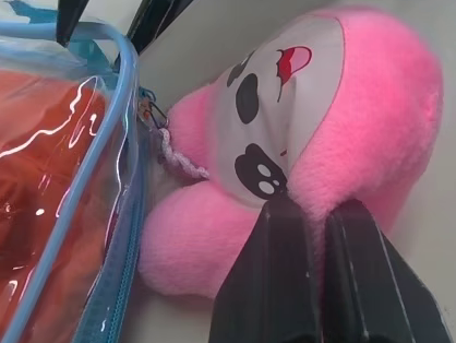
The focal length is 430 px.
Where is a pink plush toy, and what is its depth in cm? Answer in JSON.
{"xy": [326, 116], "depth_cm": 9.0}
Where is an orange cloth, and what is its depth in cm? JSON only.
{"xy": [11, 132], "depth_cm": 13.3}
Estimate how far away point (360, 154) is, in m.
0.09
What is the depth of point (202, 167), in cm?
14.0
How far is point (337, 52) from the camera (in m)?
0.10
